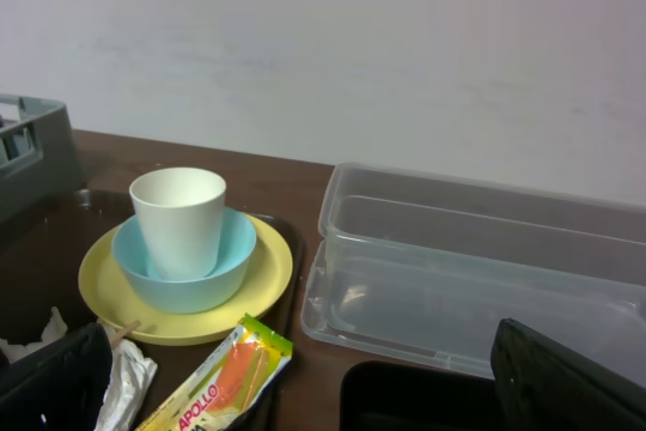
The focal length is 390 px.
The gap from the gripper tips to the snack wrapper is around 7 in.
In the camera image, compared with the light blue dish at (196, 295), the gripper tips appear lower.
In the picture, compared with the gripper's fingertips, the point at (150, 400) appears lower.
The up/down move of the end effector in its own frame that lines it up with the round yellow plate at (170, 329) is 5 in down.
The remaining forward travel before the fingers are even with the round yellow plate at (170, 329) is 6 in.
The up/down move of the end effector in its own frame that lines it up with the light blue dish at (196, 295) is 4 in down.
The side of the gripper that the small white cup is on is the left.
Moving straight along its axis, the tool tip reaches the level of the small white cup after 10 in.
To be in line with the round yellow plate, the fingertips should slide 4 in to the left.
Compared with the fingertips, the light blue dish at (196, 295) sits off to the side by 3 in to the left.
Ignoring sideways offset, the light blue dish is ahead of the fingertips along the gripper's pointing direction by 7 in.
